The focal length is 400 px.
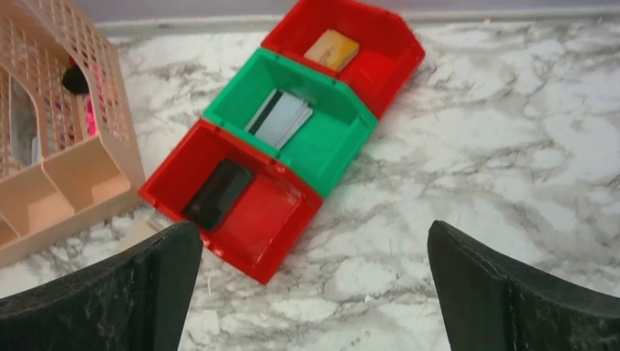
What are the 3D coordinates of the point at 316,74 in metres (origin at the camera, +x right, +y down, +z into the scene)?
(0.009, -0.123, 0.481)

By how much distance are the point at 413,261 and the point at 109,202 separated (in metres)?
0.40

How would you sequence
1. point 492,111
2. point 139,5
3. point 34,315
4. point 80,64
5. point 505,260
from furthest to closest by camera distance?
point 139,5
point 80,64
point 492,111
point 505,260
point 34,315

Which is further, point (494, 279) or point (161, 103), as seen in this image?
point (161, 103)

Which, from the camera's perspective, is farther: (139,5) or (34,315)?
(139,5)

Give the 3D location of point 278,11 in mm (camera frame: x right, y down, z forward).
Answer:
(-50, -265, 642)

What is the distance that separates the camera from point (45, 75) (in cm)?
60.2

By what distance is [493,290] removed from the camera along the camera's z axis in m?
0.09

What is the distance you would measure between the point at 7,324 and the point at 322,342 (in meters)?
0.41

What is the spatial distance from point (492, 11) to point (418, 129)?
21.9cm

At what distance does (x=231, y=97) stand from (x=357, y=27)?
201 millimetres

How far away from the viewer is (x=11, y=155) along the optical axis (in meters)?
0.55

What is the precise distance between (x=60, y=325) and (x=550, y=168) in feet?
1.64

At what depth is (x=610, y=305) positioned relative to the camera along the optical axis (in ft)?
0.22

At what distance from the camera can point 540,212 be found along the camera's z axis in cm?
43.2

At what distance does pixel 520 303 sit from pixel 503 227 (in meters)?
0.40

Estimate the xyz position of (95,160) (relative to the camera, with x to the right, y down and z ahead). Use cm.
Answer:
(-28.8, -2.1, 54.1)

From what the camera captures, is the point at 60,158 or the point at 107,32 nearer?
the point at 60,158

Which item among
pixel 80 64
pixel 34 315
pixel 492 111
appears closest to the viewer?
pixel 34 315

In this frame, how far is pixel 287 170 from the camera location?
17.38 inches

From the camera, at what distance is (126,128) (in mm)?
583

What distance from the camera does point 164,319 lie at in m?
0.12

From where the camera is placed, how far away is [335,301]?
445 mm
